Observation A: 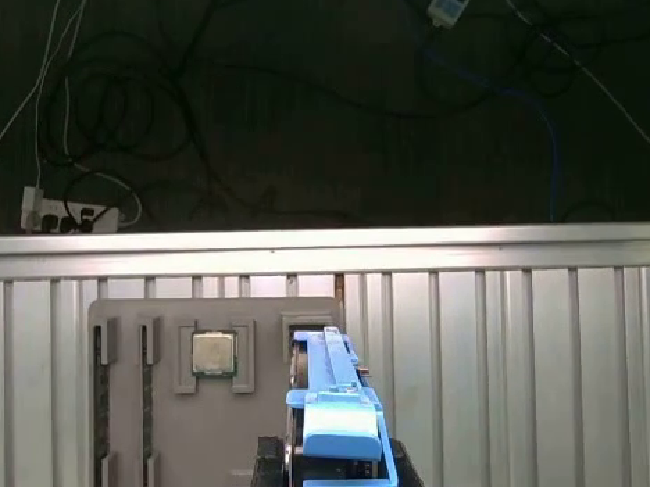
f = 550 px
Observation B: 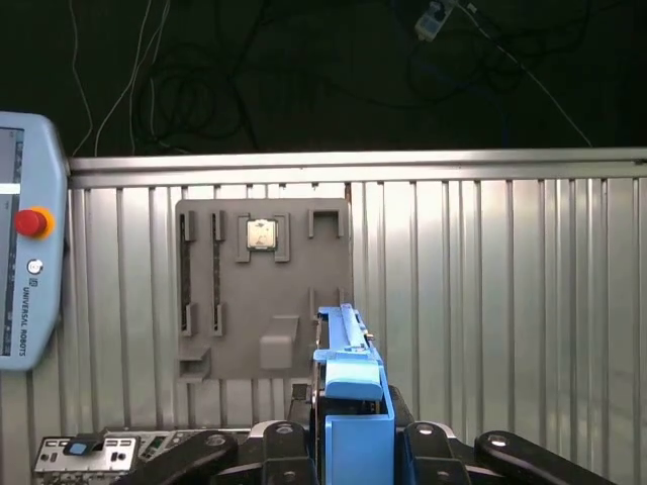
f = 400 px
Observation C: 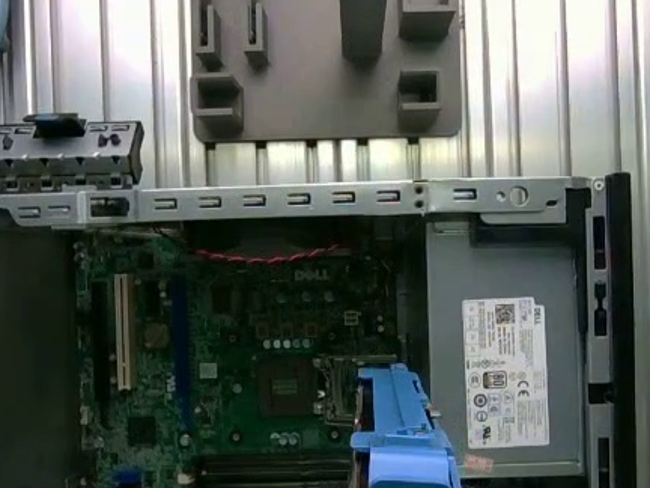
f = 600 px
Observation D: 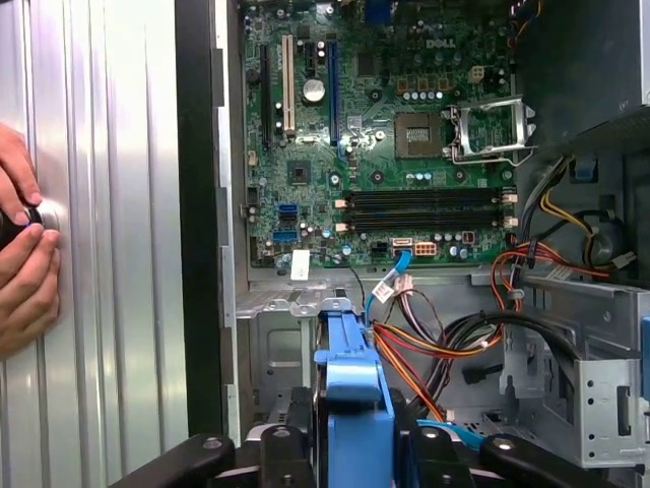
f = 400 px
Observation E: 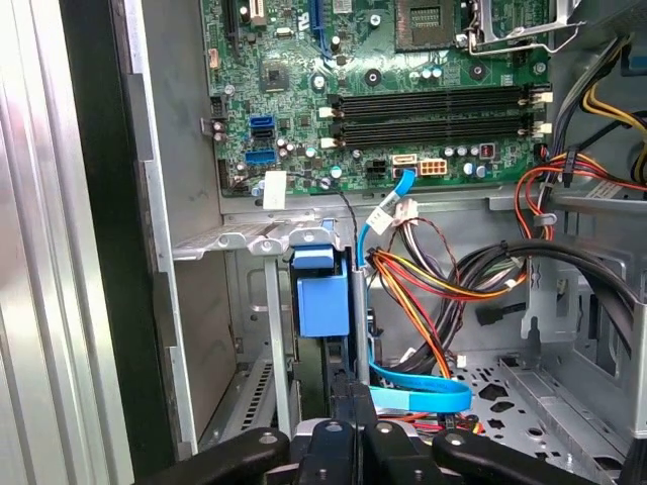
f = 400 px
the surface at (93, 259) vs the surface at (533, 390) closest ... the surface at (533, 390)
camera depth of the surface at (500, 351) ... 33.7 cm
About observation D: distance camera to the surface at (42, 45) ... 39.0 cm
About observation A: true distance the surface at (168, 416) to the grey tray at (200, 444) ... 3.5 cm
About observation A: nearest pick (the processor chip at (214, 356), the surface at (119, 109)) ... the processor chip at (214, 356)
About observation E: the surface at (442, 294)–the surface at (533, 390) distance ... 11.8 cm
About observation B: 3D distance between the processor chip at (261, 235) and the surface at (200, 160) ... 12.1 cm
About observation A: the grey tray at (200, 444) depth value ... 44.4 cm
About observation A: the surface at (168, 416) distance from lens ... 44.3 cm
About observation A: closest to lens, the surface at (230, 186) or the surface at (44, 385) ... the surface at (44, 385)
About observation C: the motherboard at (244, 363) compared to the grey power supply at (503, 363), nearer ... the grey power supply
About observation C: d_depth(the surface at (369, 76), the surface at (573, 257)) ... 16.8 cm
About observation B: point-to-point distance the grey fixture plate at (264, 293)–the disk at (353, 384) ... 36.7 cm
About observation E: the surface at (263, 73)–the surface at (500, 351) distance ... 29.3 cm
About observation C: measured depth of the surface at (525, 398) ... 29.9 cm
